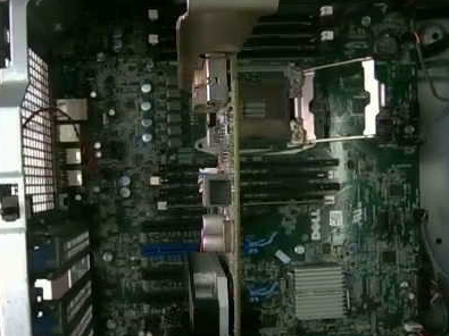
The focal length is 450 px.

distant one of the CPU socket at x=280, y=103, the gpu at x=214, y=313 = The CPU socket.
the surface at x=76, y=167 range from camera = 360 mm.
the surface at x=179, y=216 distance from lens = 379 mm.
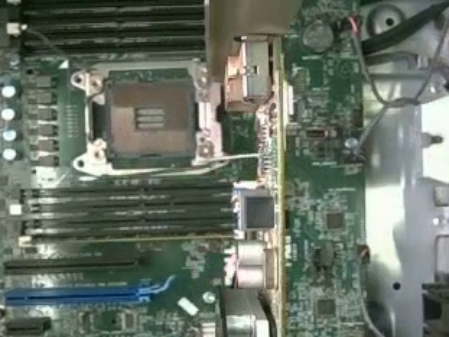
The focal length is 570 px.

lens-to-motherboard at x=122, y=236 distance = 377 mm.
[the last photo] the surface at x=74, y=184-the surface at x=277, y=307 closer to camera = The surface at x=277, y=307.
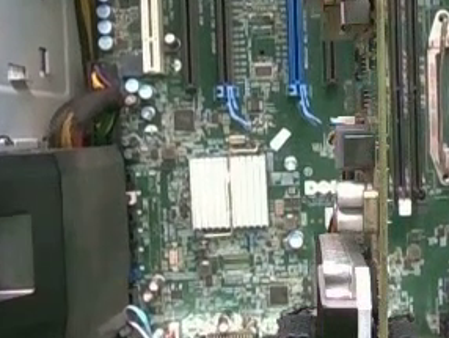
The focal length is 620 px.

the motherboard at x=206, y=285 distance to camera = 373 mm.
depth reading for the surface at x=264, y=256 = 369 mm.
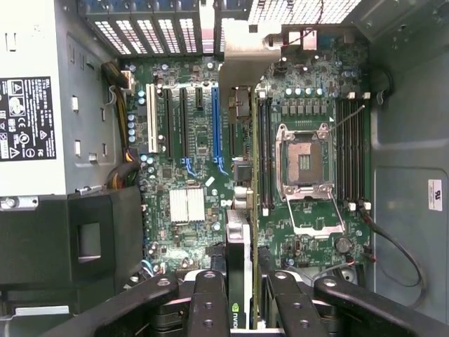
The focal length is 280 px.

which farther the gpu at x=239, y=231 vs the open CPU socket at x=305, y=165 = The open CPU socket.
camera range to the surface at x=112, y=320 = 78 mm.
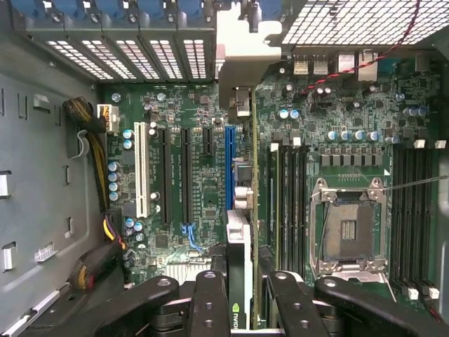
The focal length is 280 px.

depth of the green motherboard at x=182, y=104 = 258 mm.
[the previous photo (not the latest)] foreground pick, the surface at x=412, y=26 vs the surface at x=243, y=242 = The surface at x=243, y=242.
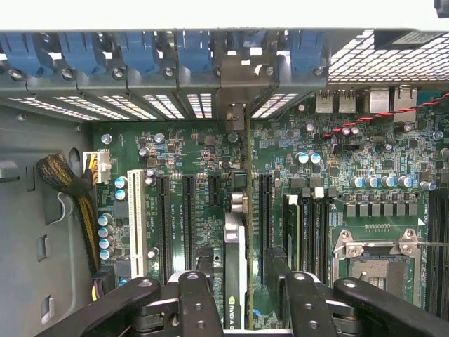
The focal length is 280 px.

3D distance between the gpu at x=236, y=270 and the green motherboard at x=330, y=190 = 103 mm.
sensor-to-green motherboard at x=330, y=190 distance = 210 mm.
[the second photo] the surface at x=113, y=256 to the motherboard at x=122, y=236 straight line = 15 mm.
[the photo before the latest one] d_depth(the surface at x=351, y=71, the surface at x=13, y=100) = 85 mm.
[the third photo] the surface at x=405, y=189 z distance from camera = 354 mm.
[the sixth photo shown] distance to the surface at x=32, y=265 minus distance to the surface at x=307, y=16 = 83 mm.
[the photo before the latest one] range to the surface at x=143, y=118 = 257 mm.
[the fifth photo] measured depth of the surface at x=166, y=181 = 259 mm.
